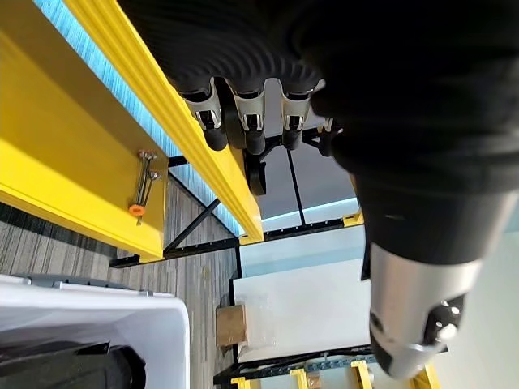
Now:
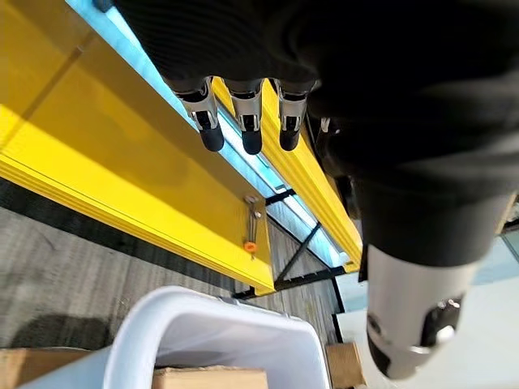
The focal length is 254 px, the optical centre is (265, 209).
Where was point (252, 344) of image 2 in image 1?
[98, 325]
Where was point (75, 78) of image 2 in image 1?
out of view
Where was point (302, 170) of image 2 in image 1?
[187, 133]
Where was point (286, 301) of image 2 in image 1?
[181, 267]
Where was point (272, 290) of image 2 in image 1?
[159, 258]
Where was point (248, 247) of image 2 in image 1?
[134, 210]
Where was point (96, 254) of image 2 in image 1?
out of view
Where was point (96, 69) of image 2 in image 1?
out of view
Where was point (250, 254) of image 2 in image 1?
[136, 218]
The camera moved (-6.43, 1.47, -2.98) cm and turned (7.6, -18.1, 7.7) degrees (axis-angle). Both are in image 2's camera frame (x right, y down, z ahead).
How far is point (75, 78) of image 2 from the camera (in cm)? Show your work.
Same point in image 1: out of view, so can't triangulate
Depth ≈ 52.2 cm
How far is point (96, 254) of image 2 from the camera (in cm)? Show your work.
Same point in image 1: out of view, so can't triangulate
Depth ≈ 61.4 cm
